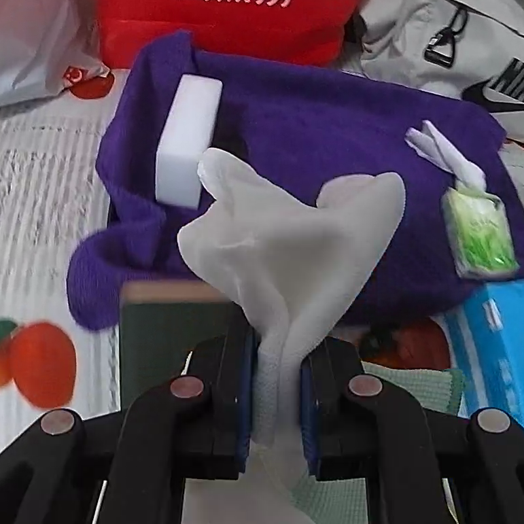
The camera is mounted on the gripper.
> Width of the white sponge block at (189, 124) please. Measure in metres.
Around 0.031 m
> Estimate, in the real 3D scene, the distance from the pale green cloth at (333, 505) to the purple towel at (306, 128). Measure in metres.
Around 0.296 m
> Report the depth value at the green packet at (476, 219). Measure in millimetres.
Around 311 mm
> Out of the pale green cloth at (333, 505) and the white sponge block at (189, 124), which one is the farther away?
The white sponge block
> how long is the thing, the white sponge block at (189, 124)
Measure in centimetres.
Around 9.1 cm
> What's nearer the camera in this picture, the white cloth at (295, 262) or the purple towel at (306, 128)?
The white cloth
